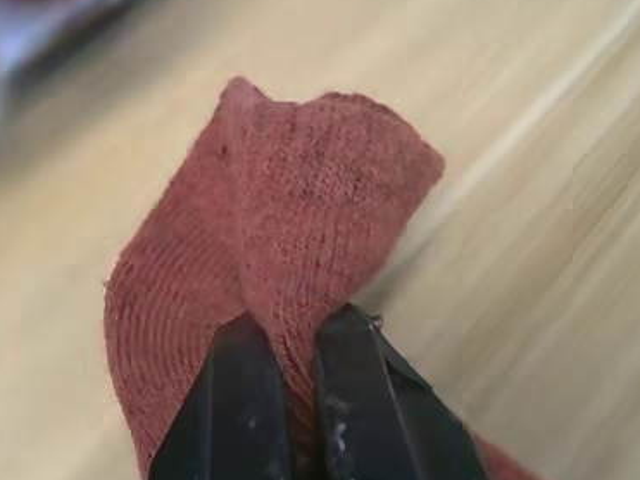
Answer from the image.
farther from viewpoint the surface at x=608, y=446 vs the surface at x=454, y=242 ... the surface at x=454, y=242
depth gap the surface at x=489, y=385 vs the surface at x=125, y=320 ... 30 millimetres
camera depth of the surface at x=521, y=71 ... 178 millimetres
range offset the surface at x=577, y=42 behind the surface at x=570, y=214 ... 25 millimetres
